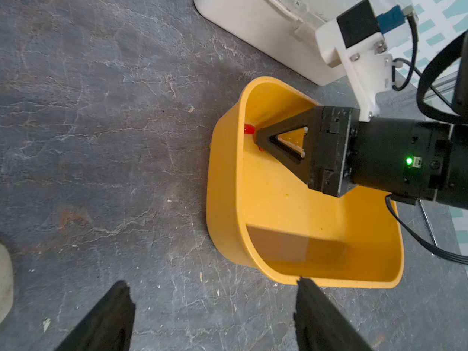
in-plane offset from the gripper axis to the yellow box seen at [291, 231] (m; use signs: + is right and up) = [0.09, -0.11]
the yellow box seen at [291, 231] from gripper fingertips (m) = 0.21
